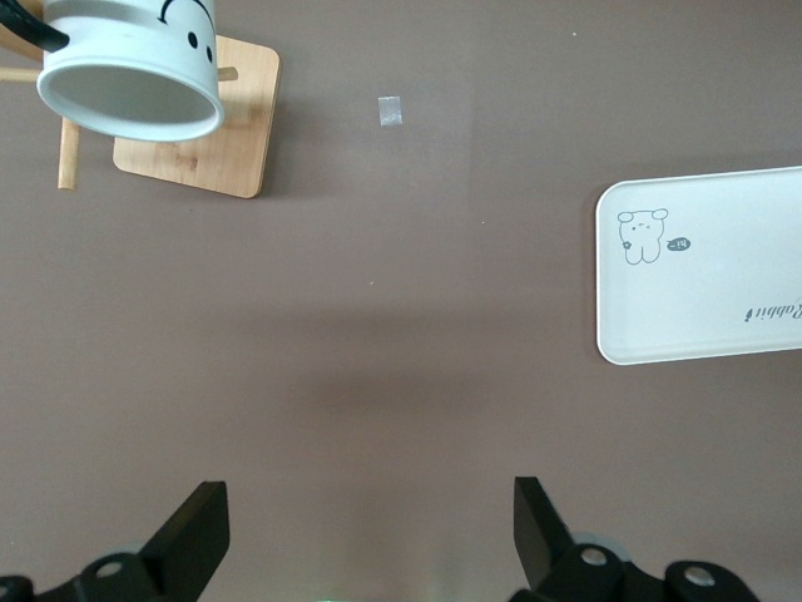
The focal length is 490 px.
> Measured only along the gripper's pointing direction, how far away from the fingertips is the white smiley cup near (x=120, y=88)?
Close to 0.153 metres.
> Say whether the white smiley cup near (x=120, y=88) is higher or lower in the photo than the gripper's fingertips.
In the photo, the white smiley cup near (x=120, y=88) appears higher than the gripper's fingertips.
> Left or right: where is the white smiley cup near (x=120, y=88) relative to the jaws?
Hmm, left.
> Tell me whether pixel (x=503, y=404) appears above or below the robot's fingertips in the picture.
In the picture, pixel (x=503, y=404) is above the robot's fingertips.
